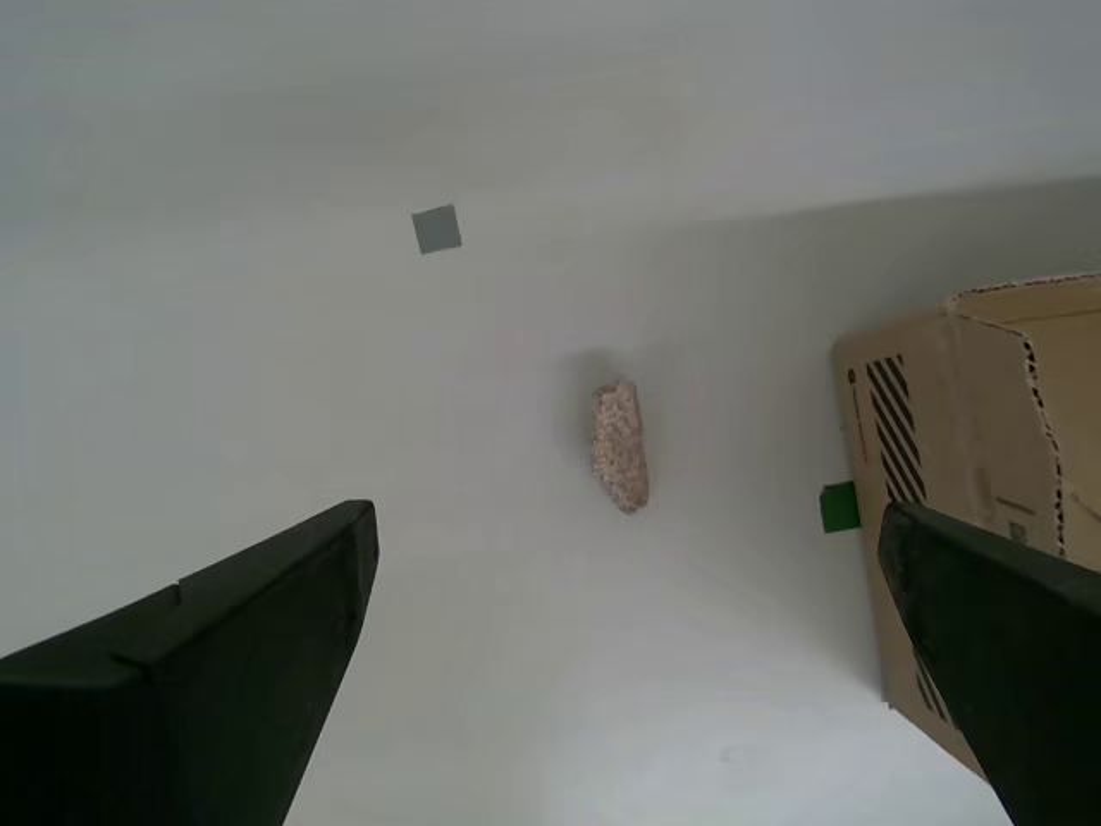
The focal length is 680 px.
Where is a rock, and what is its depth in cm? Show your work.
Location: (616, 417)
Edge pixels: (610, 383), (624, 512)
Apparent size = √((624 − 610)² + (512 − 383)²) = 130 px
True size ≈ 6.6 cm
Distance = focal length × true size ÷ apparent size = 680 × 6.6 ÷ 130 = 34.5 cm
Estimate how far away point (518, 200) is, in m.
0.36
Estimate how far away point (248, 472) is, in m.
0.35
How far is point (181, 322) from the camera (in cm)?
35.9
